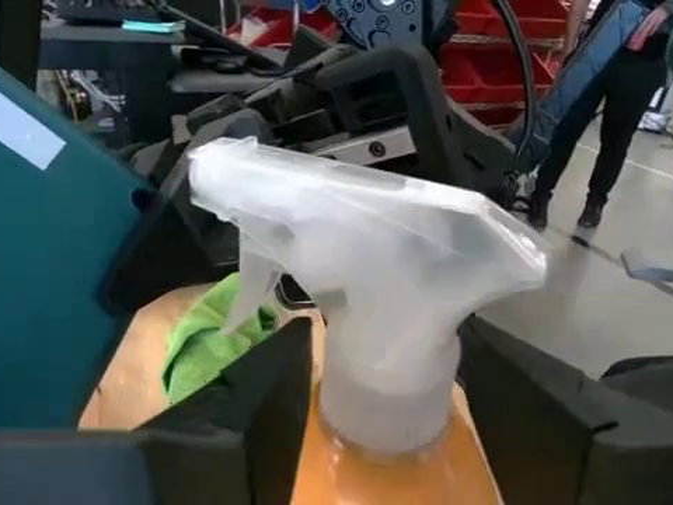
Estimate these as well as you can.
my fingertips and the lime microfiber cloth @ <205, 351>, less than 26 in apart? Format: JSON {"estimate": true}
